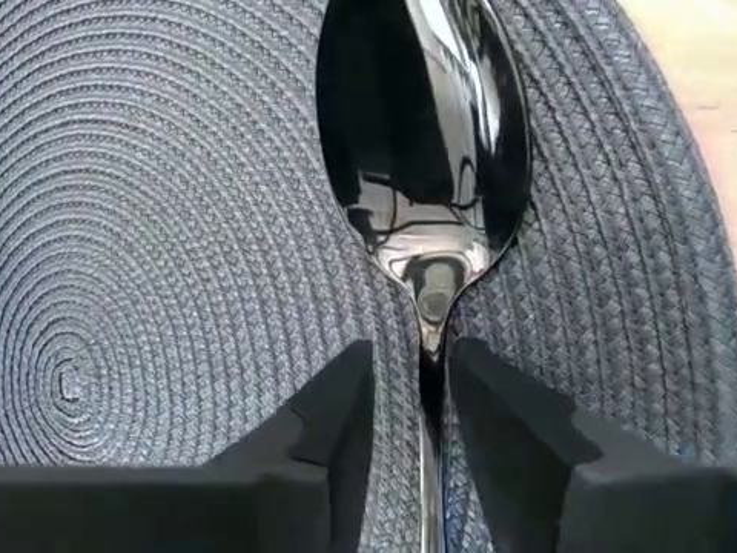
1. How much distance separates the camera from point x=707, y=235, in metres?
Approximately 0.09 metres
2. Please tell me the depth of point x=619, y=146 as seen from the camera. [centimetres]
Approximately 10 centimetres
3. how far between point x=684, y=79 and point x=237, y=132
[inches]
Approximately 4 inches
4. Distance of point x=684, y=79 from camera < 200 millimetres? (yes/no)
Yes
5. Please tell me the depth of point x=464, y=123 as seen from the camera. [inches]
Approximately 4 inches
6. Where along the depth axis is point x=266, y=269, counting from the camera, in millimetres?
Approximately 128 millimetres
